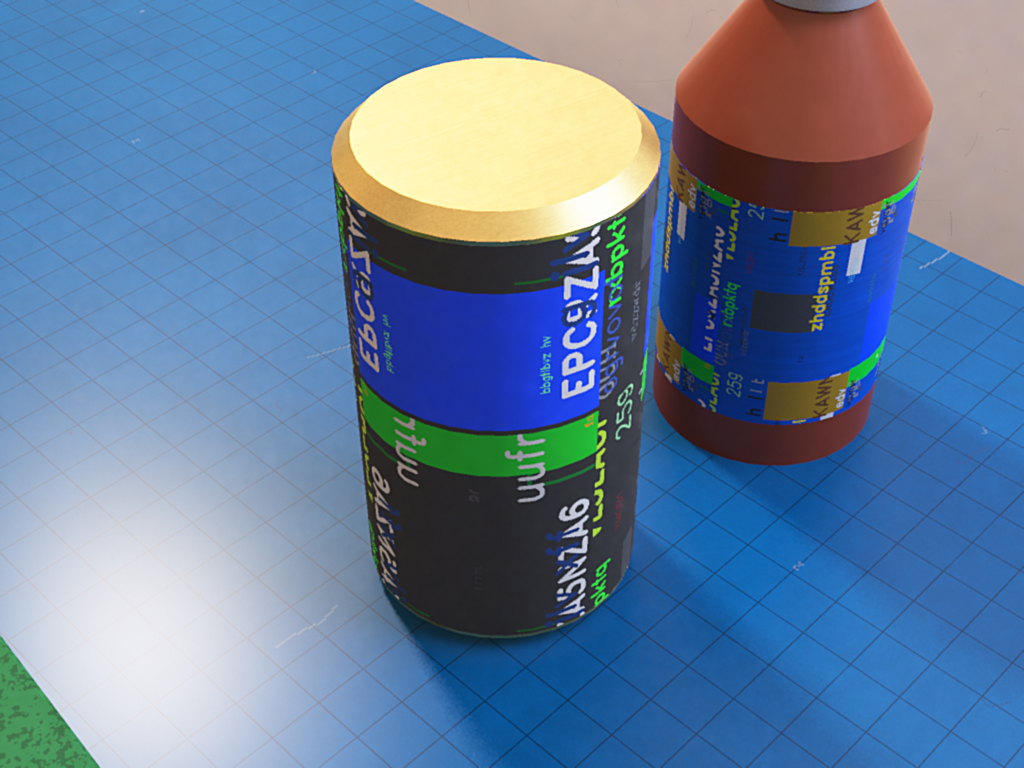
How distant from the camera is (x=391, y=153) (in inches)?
11.06

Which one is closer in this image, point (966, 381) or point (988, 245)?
point (966, 381)

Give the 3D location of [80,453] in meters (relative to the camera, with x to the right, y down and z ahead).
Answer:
(-0.118, 0.019, 0.394)

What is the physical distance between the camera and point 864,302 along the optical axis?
0.359m

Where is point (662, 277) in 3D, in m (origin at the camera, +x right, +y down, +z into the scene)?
(0.040, -0.028, 0.384)

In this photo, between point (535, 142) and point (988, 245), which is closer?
point (535, 142)

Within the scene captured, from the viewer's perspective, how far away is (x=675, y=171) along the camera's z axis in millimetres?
357

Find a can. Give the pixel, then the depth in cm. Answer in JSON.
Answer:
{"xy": [498, 335], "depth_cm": 28.0}

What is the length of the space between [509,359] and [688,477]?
0.117m

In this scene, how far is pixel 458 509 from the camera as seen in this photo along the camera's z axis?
31.3 centimetres

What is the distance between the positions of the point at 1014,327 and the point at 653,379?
114mm

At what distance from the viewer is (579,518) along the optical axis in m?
0.321

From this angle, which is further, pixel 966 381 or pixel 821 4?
pixel 966 381

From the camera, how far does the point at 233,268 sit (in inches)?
18.03

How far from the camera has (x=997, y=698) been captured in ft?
1.087

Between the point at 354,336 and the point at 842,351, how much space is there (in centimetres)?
13.2

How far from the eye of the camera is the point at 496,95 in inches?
11.71

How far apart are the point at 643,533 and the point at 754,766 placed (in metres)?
0.073
